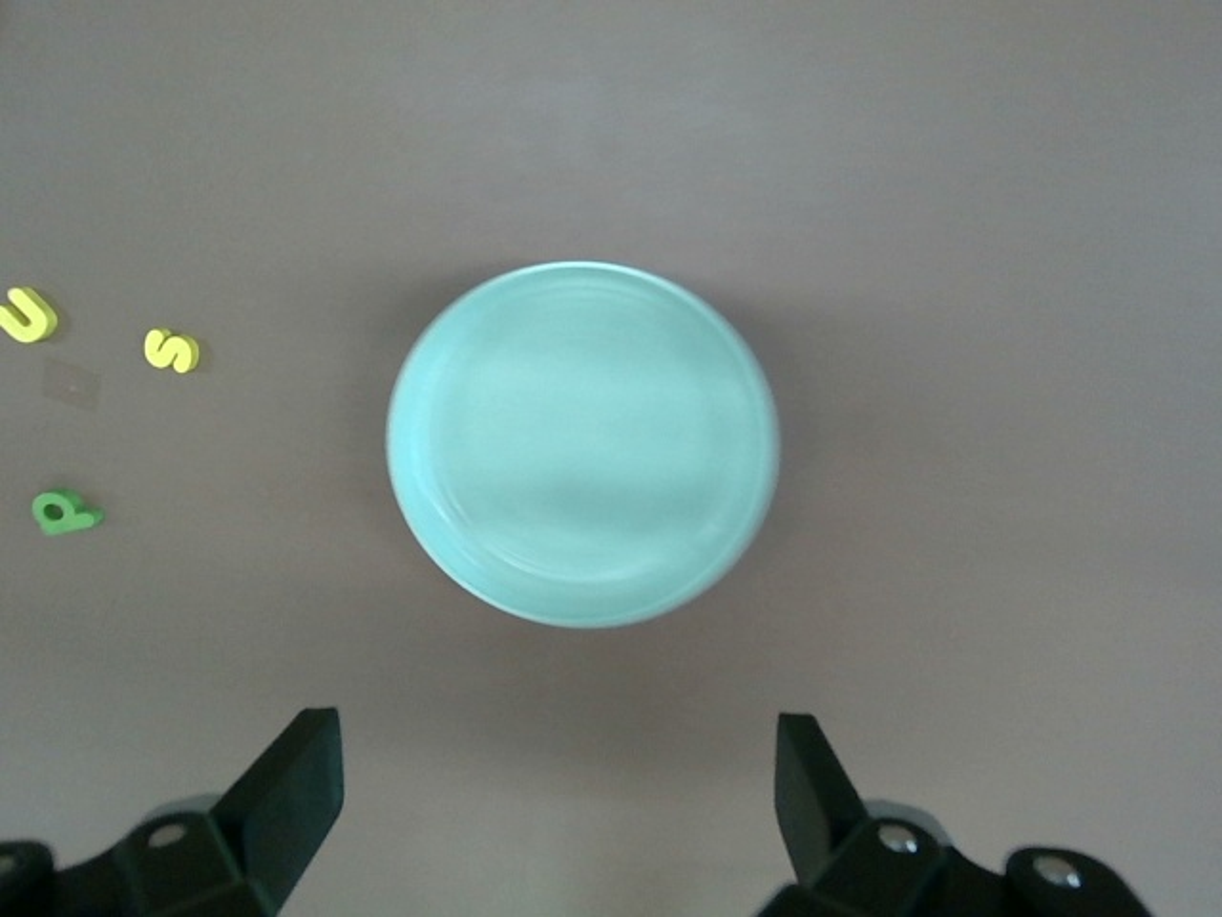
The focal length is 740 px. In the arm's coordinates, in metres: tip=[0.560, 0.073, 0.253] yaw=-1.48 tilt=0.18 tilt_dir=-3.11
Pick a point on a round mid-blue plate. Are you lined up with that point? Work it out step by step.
Round mid-blue plate: pixel (583, 419)
Going straight down, the gripper lands at: (595, 435)
Gap right in the picture ≈ -0.006 m
Gap up in the picture ≈ 0.010 m
Picture right, in the arm's axes = (cos(yaw), sin(yaw)) = (cos(-1.48), sin(-1.48)) = (0.091, -0.996)
Picture up, in the arm's axes = (-sin(yaw), cos(yaw)) = (0.996, 0.091)
Move = gap right × picture right + gap up × picture up = -0.006 × (0.091, -0.996) + 0.010 × (0.996, 0.091) = (0.009, 0.007) m
Target = tip + move = (0.560, 0.073) + (0.009, 0.007) = (0.569, 0.080) m
Distance to move = √(0.009² + 0.007²) = 0.011 m
Lined up (within 0.02 m)? 0.011 < 0.02, so yes
